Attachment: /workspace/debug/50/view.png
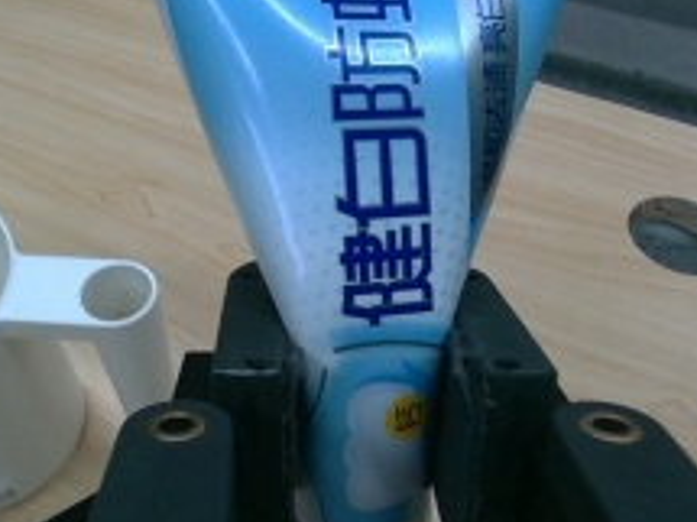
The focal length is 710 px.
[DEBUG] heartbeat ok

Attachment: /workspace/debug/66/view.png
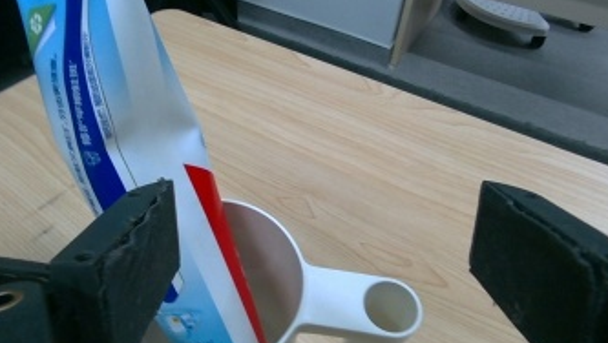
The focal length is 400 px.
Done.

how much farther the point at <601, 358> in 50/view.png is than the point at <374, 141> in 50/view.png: 22.5 cm
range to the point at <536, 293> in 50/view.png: 32.0 cm
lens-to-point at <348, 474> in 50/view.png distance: 8.7 cm
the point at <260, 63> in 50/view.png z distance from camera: 7.4 cm
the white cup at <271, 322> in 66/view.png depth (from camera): 19.1 cm
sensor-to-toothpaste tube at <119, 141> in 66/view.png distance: 12.2 cm
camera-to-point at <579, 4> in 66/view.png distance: 116.0 cm
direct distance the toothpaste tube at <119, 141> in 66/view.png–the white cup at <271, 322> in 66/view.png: 11.5 cm
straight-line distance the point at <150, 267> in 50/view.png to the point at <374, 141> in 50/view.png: 25.9 cm
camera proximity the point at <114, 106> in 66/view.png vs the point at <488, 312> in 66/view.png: The point at <114, 106> in 66/view.png
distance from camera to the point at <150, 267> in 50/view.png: 31.7 cm
